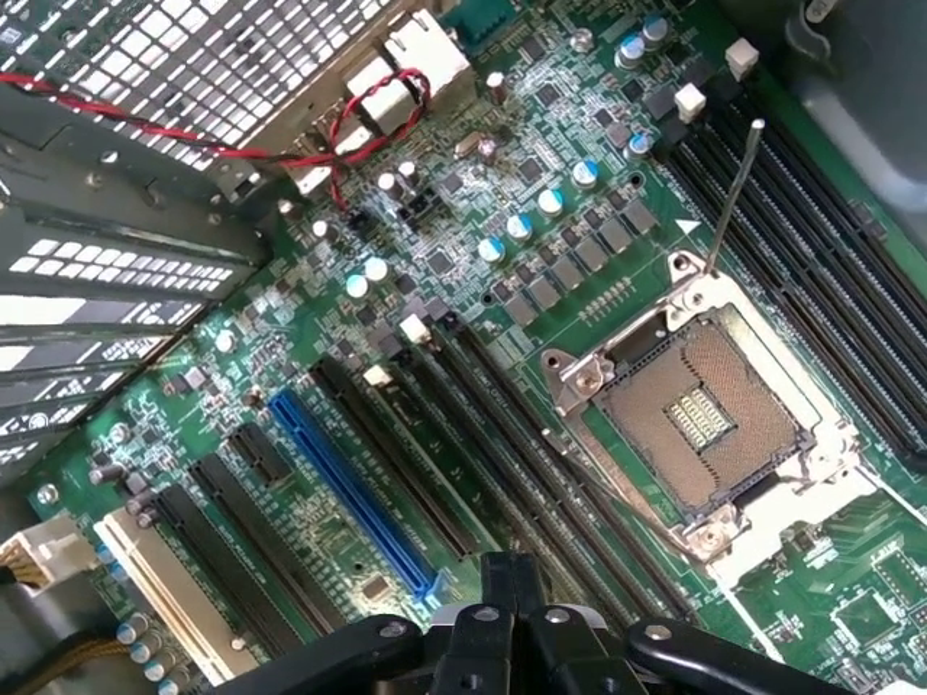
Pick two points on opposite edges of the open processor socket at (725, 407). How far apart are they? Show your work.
Physical size ~ 6.4 cm
Edge pixels: (649, 469), (793, 353)
Apparent size = sqrt((793 - 649)**2 + (469 - 353)**2) = 185 px
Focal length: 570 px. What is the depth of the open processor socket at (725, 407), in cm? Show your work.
Distance from the camera = focal length * physical size / apparent size = 570 * 6.4 / 185 = 19.7 cm
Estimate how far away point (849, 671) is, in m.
0.200
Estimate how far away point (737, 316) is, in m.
0.199
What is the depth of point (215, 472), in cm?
21.6
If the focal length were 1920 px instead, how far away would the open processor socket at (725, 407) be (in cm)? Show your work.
Distance from the camera = focal length * physical size / apparent size = 1920 * 6.4 / 185 = 66.4 cm
